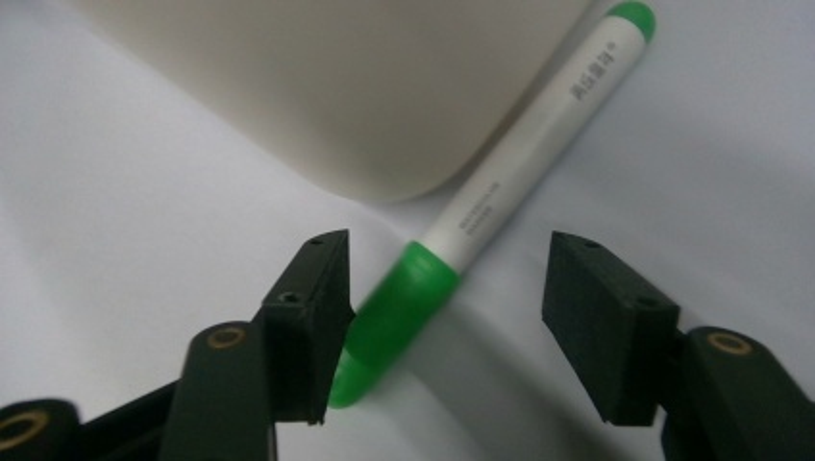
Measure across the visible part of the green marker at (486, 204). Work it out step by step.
True span ≈ 1.4 cm
Opposite edges: (464, 186), (506, 220)
Span in pixels = sqrt((506 - 464)^2 + (220 - 186)^2) = 54 px
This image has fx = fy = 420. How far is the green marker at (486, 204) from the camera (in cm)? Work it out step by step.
Distance from the camera = focal length * true span / span in pixels = 420 * 1.4 / 54 = 10.9 cm
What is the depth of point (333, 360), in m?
0.081
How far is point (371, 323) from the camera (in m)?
0.106
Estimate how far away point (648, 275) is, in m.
0.104
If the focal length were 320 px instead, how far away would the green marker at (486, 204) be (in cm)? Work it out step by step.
Distance from the camera = focal length * true span / span in pixels = 320 * 1.4 / 54 = 8.3 cm
